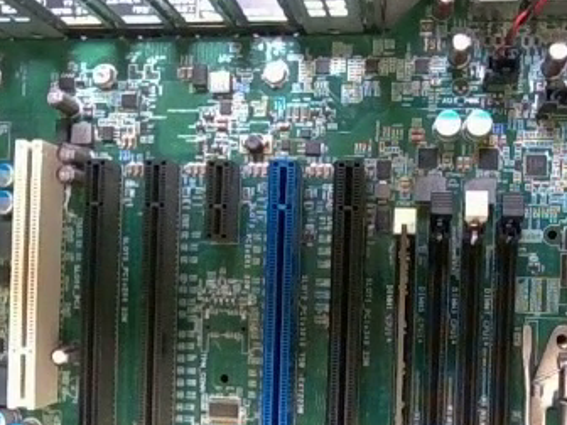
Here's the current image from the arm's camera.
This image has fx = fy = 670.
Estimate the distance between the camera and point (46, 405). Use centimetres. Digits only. 22.5
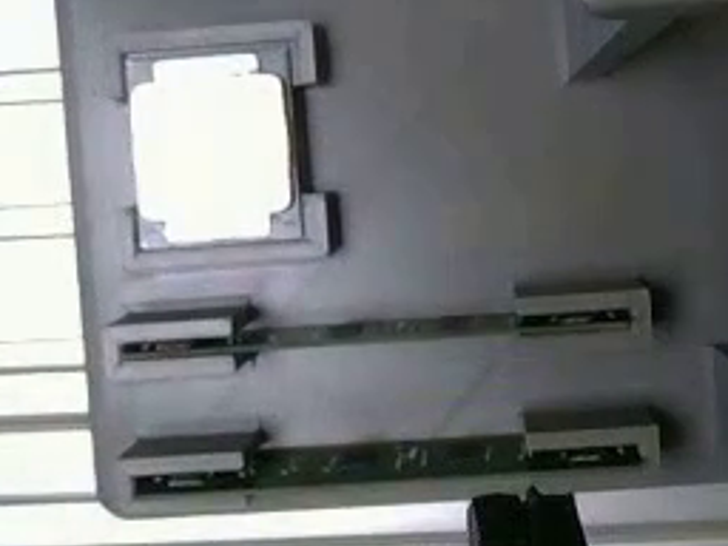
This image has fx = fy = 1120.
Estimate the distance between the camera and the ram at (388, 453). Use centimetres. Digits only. 31.2
